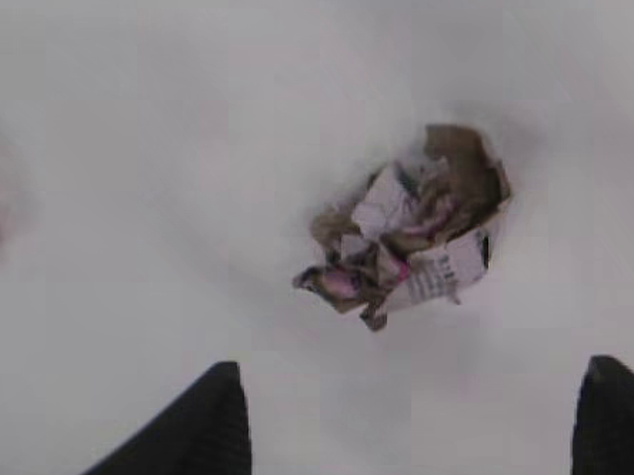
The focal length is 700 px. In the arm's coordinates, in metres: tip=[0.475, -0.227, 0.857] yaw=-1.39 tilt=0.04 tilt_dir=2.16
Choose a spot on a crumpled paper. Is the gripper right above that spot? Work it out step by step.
Crumpled paper: at (409, 236)
Spot straight below the gripper: (410, 266)
Offset right in the image ~ -0.001 m
Offset up in the image ~ 0.007 m
Image right, in the arm's axes = (cos(yaw), sin(yaw)) = (cos(-1.39), sin(-1.39)) = (0.180, -0.984)
Image up, in the arm's axes = (-sin(yaw), cos(yaw)) = (0.984, 0.180)
Move = offset right * image right + offset up * image up = -0.001 * (0.180, -0.984) + 0.007 * (0.984, 0.180) = (0.007, 0.002) m
Target = tip + move = (0.475, -0.227) + (0.007, 0.002) = (0.482, -0.225) m
Length of the move = sqrt(0.007**2 + 0.002**2) = 0.007 m
Lined up (within 0.02 m)? 0.007 < 0.02, so yes
